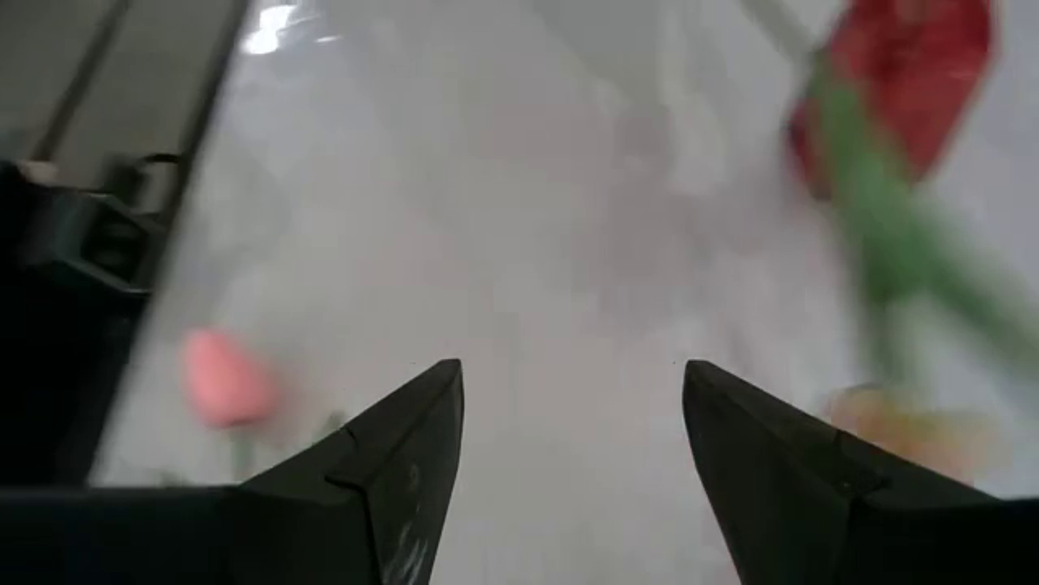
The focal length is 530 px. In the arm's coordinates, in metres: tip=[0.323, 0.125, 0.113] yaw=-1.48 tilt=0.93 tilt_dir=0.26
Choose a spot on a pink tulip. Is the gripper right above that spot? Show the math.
Pink tulip: at (232, 395)
Going straight down, the gripper lands at: (617, 495)
Error right in the image ~ -0.159 m
Error up in the image ~ 0.041 m
Image right, in the arm's axes = (cos(yaw), sin(yaw)) = (cos(-1.48), sin(-1.48)) = (0.091, -0.996)
Image up, in the arm's axes = (-sin(yaw), cos(yaw)) = (0.996, 0.091)
Move = error right * image right + error up * image up = -0.159 * (0.091, -0.996) + 0.041 * (0.996, 0.091) = (0.026, 0.162) m
New position = tip + move = (0.323, 0.125) + (0.026, 0.162) = (0.349, 0.287) m
Length of the move = sqrt(0.026**2 + 0.162**2) = 0.164 m
Lined up (within 0.02 m)? 0.164 >= 0.02, so no
